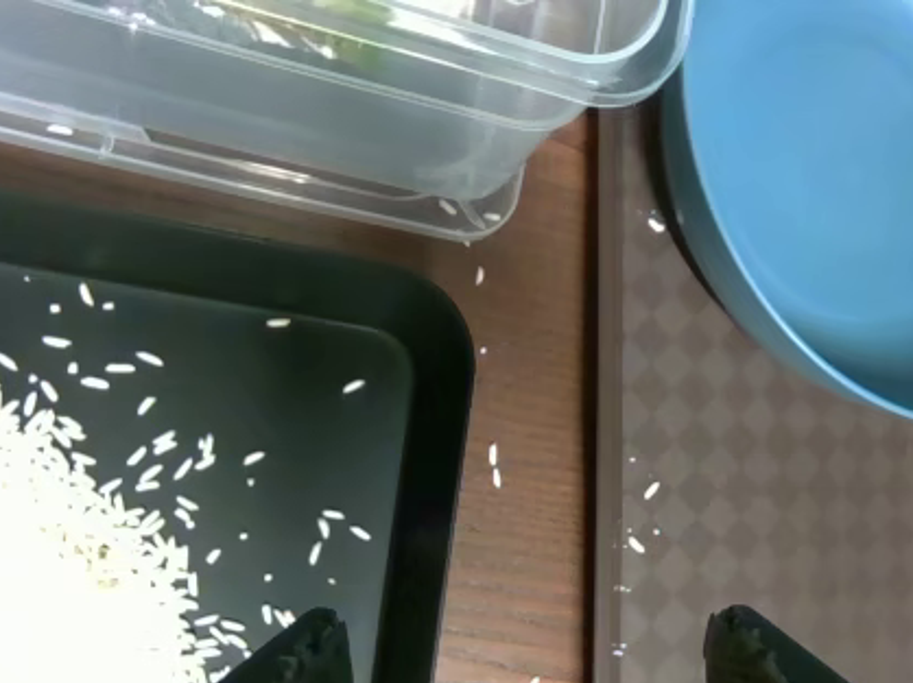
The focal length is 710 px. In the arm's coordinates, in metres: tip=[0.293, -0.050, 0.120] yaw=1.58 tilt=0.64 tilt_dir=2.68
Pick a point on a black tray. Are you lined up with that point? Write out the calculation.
Black tray: at (1, 252)
Going straight down, the gripper lands at: (385, 547)
Gap right in the picture ≈ -0.105 m
Gap up in the picture ≈ 0.081 m
Picture right, in the arm's axes = (cos(yaw), sin(yaw)) = (cos(1.58), sin(1.58)) = (-0.009, 1.000)
Picture up, in the arm's axes = (-sin(yaw), cos(yaw)) = (-1.000, -0.009)
Move = gap right × picture right + gap up × picture up = -0.105 × (-0.009, 1.000) + 0.081 × (-1.000, -0.009) = (-0.080, -0.106) m
Goal = tip + move = (0.293, -0.050) + (-0.080, -0.106) = (0.213, -0.156) m
Length of the move = √((-0.080)² + (-0.106)²) = 0.133 m
Lined up (within 0.02 m)? 0.133 ≥ 0.02, so no
